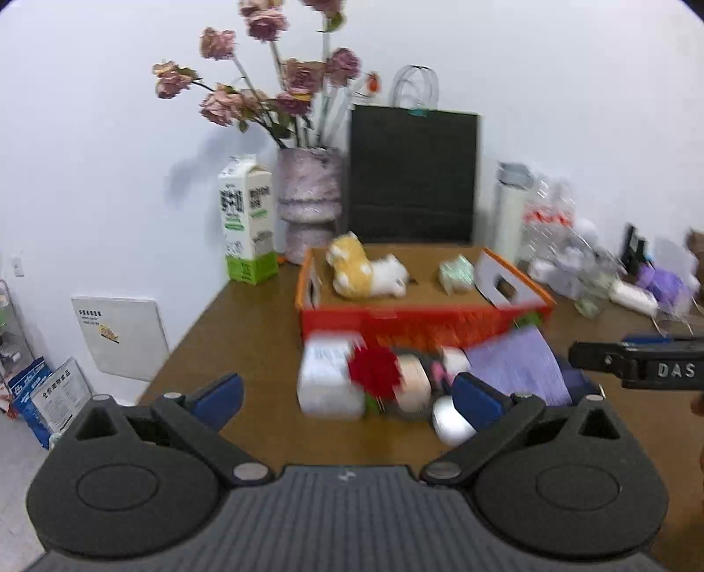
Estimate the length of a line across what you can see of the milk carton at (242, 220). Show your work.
True size ≈ 9.6 cm
Endpoints: (222, 222), (275, 217)
Apparent size = √((275 - 222)² + (222 - 217)²) = 53 px
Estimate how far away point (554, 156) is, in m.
0.632
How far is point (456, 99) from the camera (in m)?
0.601
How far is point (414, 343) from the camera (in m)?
0.379
